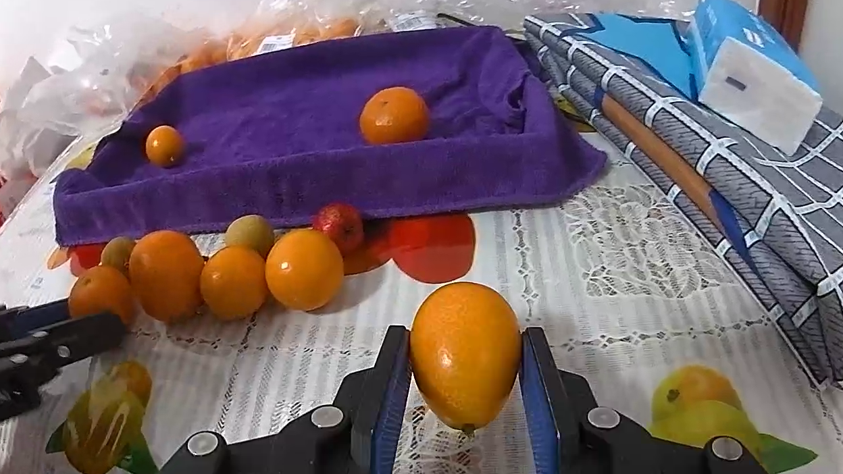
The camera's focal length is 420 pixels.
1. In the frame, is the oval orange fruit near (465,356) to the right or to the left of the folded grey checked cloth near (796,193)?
left
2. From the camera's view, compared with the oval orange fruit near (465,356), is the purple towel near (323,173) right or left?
left
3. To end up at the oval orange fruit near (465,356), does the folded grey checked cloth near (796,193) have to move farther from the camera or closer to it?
closer
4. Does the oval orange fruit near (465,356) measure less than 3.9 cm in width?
yes
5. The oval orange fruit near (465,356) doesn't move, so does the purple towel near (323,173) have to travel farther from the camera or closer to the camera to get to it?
closer
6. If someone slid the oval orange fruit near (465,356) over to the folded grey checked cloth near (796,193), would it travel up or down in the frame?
up
